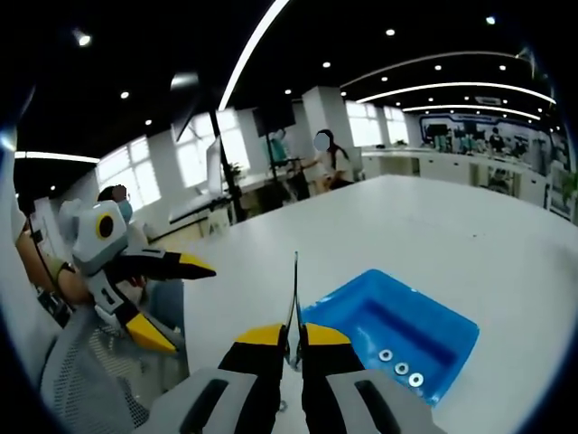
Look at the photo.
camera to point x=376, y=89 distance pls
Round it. Maybe 363 centimetres.
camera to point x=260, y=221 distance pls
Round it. Maybe 70 centimetres.
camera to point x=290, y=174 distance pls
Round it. Maybe 214 centimetres.
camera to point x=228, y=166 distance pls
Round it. Maybe 84 centimetres.
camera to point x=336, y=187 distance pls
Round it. Maybe 219 centimetres.
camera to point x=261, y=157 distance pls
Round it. Maybe 422 centimetres.
